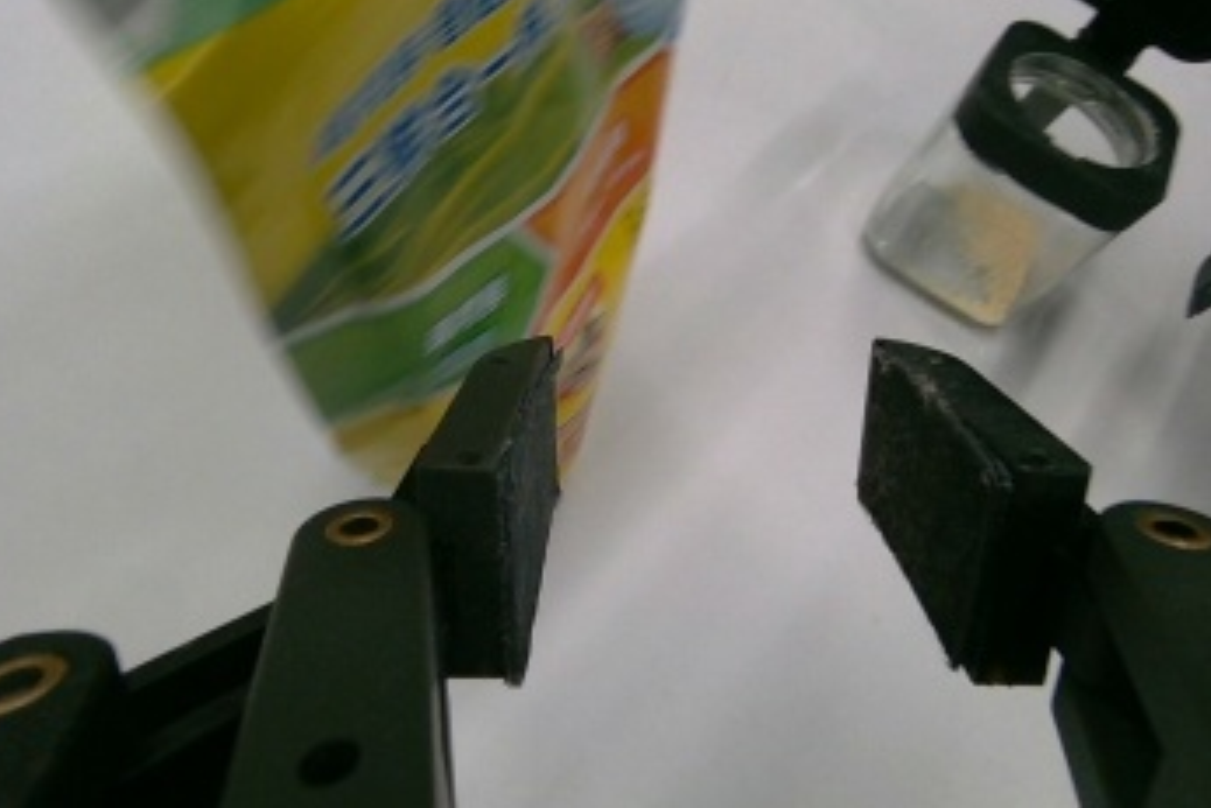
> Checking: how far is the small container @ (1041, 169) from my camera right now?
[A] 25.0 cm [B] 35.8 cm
[A] 25.0 cm
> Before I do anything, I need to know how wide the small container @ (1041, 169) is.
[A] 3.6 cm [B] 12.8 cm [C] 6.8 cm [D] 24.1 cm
[C] 6.8 cm
